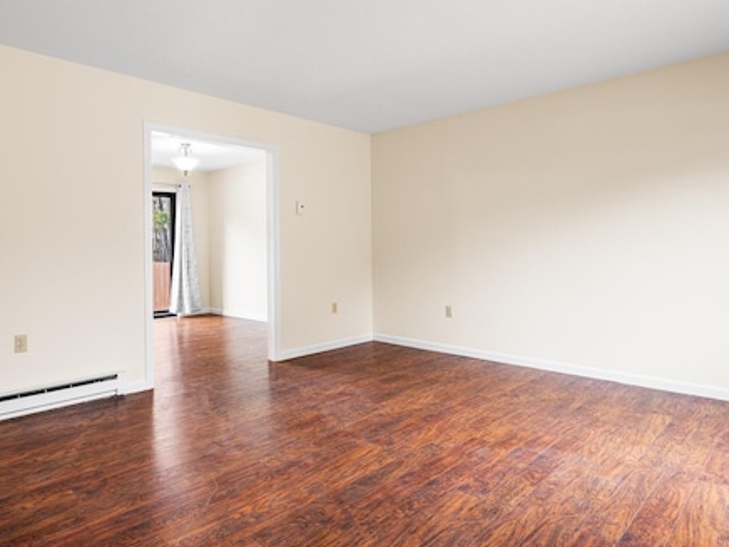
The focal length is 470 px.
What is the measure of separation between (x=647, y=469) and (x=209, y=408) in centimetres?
254

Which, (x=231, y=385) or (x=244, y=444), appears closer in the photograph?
(x=244, y=444)

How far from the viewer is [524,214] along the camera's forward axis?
4.39m

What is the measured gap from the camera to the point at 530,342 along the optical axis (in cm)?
444

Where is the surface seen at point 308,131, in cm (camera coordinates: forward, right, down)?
(480, -59, -148)

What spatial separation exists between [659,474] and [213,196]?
23.2ft

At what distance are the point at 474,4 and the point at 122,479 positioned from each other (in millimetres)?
2990

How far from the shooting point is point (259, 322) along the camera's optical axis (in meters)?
7.05

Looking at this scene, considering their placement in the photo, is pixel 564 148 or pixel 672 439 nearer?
pixel 672 439

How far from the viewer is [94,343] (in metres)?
3.32

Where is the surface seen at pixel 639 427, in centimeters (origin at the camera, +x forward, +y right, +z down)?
(305, 163, 91)

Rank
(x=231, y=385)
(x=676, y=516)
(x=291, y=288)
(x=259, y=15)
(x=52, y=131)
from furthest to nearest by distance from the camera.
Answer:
(x=291, y=288) > (x=231, y=385) > (x=52, y=131) > (x=259, y=15) > (x=676, y=516)

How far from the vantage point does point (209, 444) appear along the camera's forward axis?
2.65 metres

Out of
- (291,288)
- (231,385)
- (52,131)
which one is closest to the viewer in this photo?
(52,131)

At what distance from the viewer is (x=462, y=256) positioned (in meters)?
4.82

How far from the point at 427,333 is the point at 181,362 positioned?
2519mm

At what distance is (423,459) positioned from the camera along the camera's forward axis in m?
2.54

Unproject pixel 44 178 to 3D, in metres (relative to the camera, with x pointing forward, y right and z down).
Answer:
(3.01, -2.16, -0.64)

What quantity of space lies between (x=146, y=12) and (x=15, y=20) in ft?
2.54

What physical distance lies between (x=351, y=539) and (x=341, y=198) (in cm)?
384

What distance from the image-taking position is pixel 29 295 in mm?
2982

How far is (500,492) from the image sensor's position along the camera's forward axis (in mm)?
2239

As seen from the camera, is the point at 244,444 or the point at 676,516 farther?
the point at 244,444
